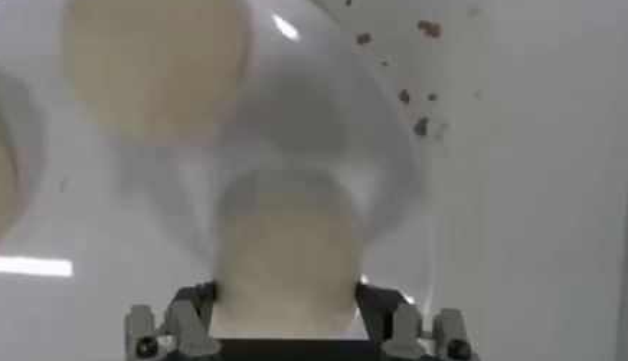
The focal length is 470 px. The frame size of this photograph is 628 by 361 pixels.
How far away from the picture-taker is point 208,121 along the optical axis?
231 millimetres

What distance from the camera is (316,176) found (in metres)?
0.251

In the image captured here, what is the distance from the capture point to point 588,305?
12.48 inches

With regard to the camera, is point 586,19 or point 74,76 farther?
point 586,19

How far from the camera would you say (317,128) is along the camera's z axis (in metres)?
0.246

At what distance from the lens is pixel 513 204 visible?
29.7cm

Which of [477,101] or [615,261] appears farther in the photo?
[615,261]

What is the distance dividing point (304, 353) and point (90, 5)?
0.567 feet

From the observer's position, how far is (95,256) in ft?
0.734

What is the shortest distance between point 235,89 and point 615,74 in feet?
0.787

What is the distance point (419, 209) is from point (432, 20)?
0.108 meters

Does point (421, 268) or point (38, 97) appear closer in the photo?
point (38, 97)

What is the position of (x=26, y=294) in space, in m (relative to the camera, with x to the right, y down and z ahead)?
(-0.140, 0.055, 0.215)

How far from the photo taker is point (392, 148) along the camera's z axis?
0.822ft

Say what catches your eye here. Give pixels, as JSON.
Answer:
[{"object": "bun", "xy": [288, 250]}]

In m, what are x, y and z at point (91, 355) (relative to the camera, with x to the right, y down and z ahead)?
(-0.112, 0.089, 0.226)

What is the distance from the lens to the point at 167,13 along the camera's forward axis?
20.8cm

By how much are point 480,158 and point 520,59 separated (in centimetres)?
6.4
